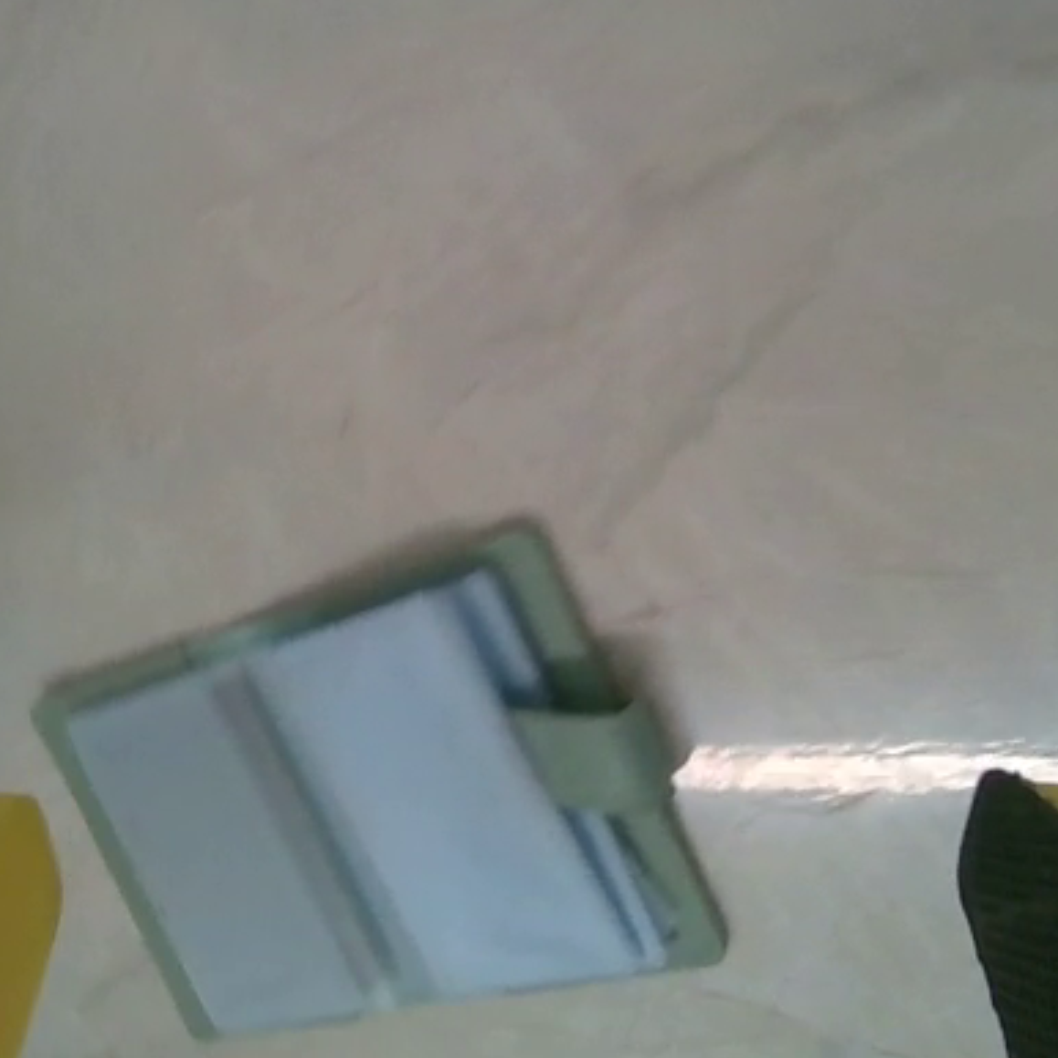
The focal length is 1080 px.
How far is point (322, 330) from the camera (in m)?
0.229
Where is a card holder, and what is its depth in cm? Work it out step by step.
Location: (374, 807)
Opposite edges: (302, 592), (451, 999)
Size in the image = √((451 - 302)² + (999 - 592)²) = 433 px
Actual size ≈ 10.2 cm
Depth = focal length × actual size / size in the image = 1080 × 10.2 / 433 = 25.4 cm
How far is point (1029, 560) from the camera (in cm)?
18.8
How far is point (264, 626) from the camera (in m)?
0.254
